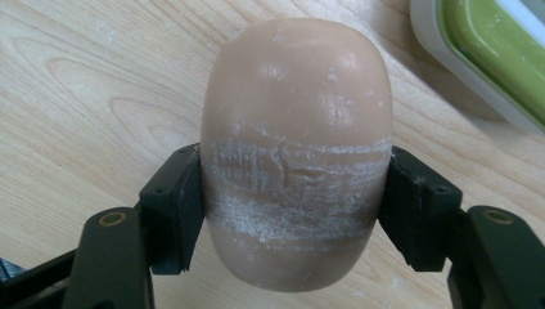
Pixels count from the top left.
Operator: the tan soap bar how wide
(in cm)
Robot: 5.3 cm
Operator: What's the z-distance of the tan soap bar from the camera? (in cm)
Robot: 6.8 cm
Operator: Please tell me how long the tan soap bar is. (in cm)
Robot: 7.5 cm
